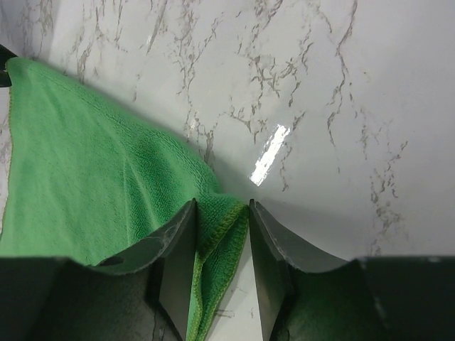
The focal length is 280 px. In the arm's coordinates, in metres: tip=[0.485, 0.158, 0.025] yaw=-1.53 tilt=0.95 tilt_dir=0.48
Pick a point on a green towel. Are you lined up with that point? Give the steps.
Green towel: at (98, 177)
Spot straight below the gripper: (222, 209)
Gap right in the image ~ -0.121 m
Gap up in the image ~ 0.014 m
Image right, in the arm's axes = (cos(yaw), sin(yaw)) = (cos(-1.53), sin(-1.53)) = (0.041, -0.999)
Image up, in the arm's axes = (-sin(yaw), cos(yaw)) = (0.999, 0.041)
Move = gap right * image right + gap up * image up = -0.121 * (0.041, -0.999) + 0.014 * (0.999, 0.041) = (0.009, 0.121) m
Goal = tip + move = (0.485, 0.158) + (0.009, 0.121) = (0.494, 0.279) m
Distance to move = sqrt(0.009**2 + 0.121**2) = 0.121 m
Lined up (within 0.02 m)? 0.121 >= 0.02, so no
